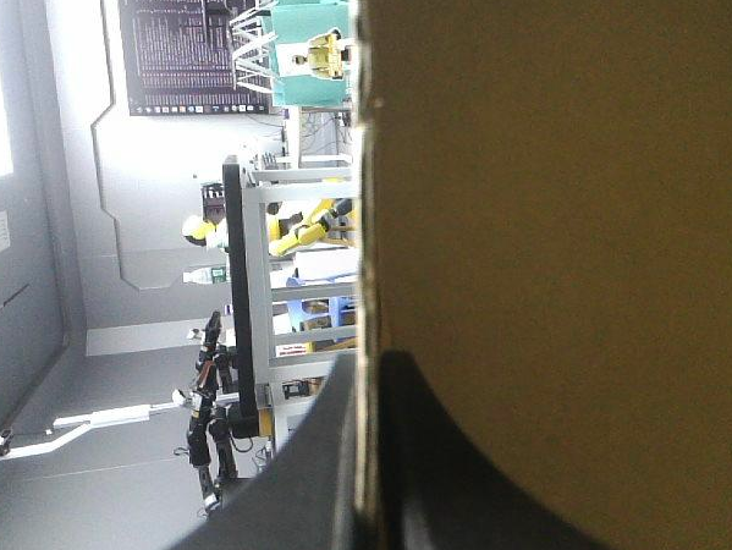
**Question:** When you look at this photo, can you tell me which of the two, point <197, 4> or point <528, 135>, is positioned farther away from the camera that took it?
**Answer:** point <197, 4>

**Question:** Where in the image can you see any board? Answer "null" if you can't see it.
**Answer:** <571, 219>

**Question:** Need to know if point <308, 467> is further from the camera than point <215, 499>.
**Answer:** No

